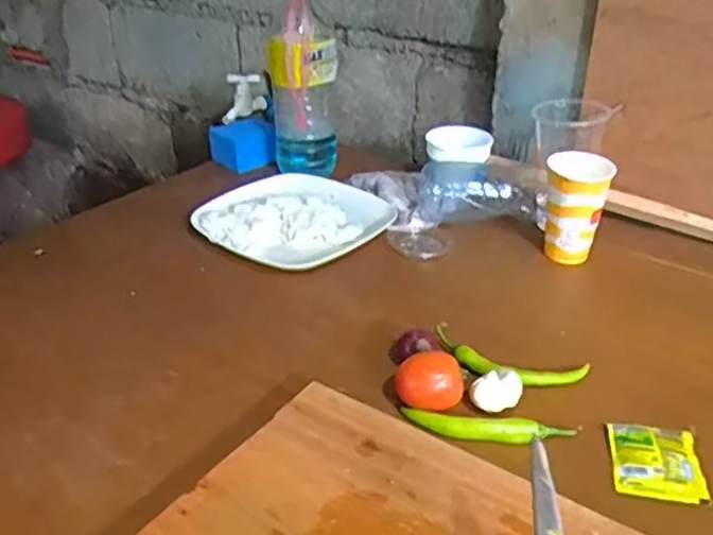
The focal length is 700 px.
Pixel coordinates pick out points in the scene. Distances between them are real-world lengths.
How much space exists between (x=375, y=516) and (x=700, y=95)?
2.106ft

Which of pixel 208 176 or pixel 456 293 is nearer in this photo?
pixel 456 293

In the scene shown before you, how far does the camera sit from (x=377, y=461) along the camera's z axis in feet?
1.74

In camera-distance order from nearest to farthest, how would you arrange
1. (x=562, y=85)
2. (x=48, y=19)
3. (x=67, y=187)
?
(x=562, y=85)
(x=48, y=19)
(x=67, y=187)

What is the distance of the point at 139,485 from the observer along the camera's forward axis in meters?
0.54

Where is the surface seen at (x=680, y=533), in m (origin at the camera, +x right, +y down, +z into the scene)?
(0.235, 0.192, 0.509)

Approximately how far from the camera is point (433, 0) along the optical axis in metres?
1.10

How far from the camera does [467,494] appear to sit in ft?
1.66

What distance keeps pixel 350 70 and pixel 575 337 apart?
71.7 centimetres

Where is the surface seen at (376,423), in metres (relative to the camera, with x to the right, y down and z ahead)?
(0.016, 0.126, 0.568)

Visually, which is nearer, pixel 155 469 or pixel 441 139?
pixel 155 469

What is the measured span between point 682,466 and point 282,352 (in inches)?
14.12

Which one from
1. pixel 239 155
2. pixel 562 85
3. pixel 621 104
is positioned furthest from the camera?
pixel 239 155

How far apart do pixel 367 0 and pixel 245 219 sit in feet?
1.61

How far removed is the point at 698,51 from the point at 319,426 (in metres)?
0.62

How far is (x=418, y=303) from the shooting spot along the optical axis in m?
0.76

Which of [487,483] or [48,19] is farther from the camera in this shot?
[48,19]

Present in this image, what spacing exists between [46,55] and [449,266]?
1.66m

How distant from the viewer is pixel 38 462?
1.859 ft

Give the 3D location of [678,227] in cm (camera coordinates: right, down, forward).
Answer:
(41.6, -5.1, 90.8)

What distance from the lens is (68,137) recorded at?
202.2cm

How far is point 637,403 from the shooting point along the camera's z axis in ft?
2.15

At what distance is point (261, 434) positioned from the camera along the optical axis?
1.828 feet
